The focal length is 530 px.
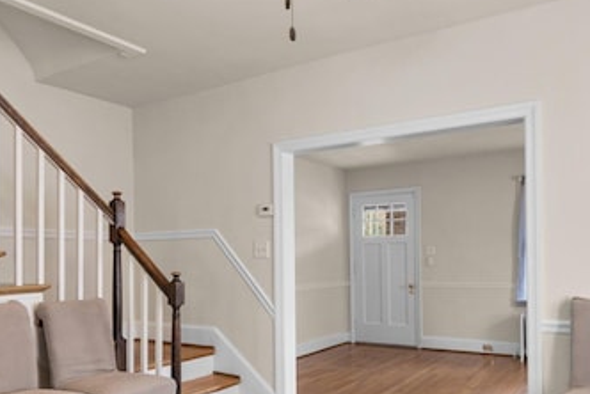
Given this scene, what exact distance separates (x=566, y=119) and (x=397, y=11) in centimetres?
107

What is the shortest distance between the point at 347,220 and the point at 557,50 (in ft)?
16.7

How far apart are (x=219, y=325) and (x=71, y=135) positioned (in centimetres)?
192

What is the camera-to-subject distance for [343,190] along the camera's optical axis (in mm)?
7904

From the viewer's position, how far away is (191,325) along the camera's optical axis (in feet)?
13.4

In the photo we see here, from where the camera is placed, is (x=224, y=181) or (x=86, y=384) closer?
(x=86, y=384)

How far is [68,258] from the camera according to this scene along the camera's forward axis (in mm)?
4095

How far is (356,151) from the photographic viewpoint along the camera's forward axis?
6.60 metres

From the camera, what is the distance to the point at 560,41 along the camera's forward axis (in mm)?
2959

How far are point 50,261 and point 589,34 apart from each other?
12.4 ft

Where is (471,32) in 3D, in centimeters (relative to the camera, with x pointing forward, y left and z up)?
(321, -100, 91)

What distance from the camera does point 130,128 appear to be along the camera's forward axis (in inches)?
184

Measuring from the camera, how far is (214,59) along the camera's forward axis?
368cm

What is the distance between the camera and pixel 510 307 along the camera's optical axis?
6.61 meters

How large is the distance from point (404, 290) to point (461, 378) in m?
2.09

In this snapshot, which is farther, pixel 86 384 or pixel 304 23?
pixel 304 23

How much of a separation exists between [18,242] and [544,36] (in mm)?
2935

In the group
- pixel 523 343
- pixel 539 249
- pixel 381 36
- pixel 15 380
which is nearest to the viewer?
pixel 15 380

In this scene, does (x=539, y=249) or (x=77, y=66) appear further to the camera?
(x=77, y=66)

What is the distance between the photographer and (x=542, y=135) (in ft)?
9.63

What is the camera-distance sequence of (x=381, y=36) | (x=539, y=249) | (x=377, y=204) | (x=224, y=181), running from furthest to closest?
(x=377, y=204) → (x=224, y=181) → (x=381, y=36) → (x=539, y=249)

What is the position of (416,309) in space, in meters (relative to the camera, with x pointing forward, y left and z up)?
(7.16, -1.65, -1.56)

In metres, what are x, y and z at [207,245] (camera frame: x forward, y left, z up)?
(4.14, 0.70, -0.40)
